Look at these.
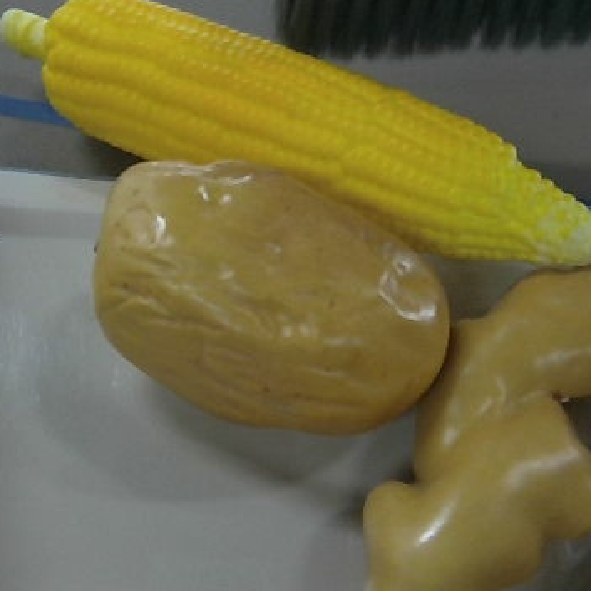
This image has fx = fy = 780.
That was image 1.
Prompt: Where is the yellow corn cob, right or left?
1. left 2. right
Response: 1.

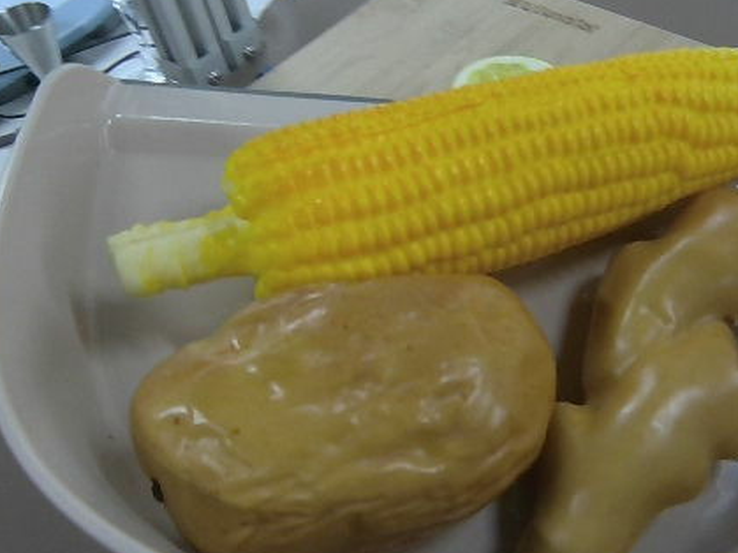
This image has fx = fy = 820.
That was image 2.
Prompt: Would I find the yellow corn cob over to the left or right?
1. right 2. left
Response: 1.

